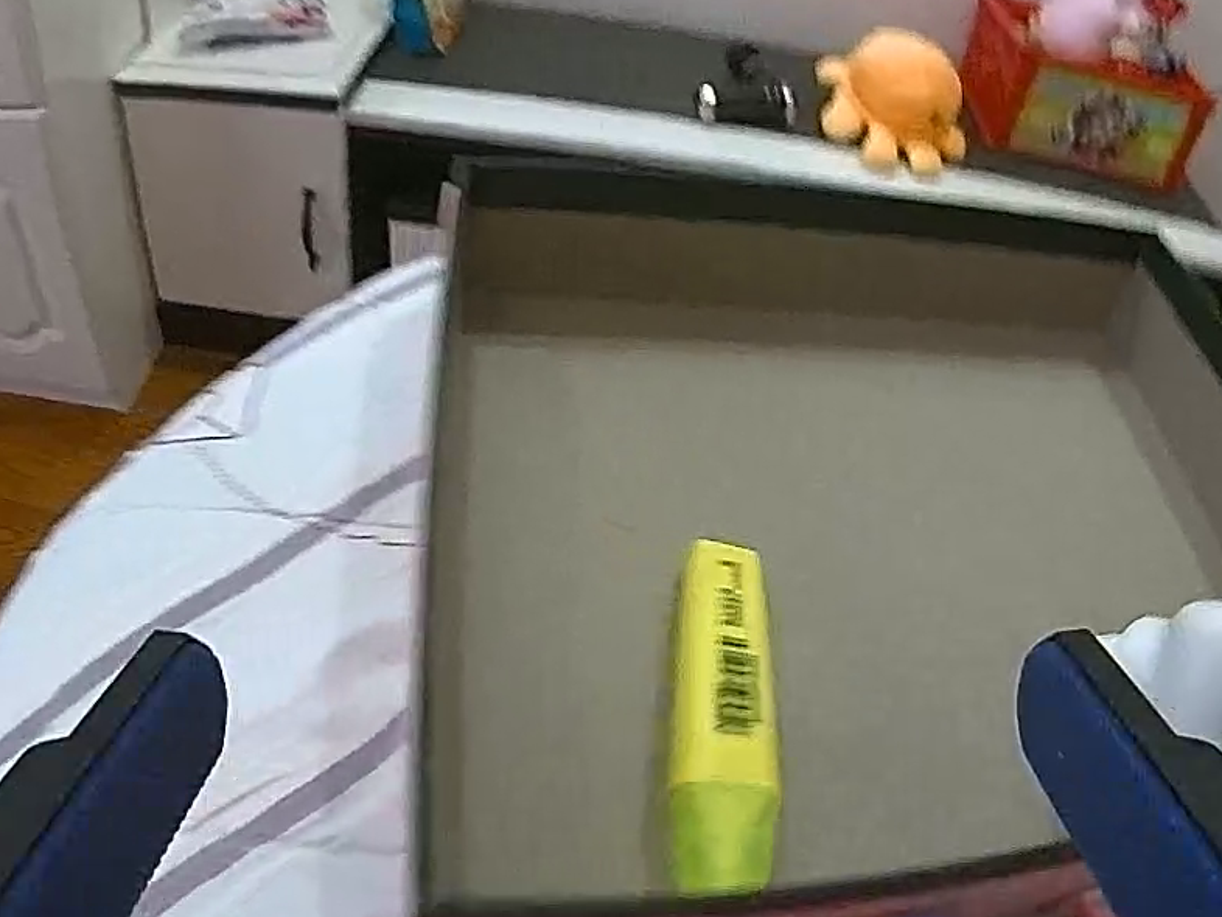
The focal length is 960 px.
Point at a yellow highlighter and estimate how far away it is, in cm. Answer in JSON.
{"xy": [726, 767], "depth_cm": 20.5}
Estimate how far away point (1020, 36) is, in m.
1.103
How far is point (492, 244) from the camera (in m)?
0.317
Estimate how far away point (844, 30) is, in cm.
129.6
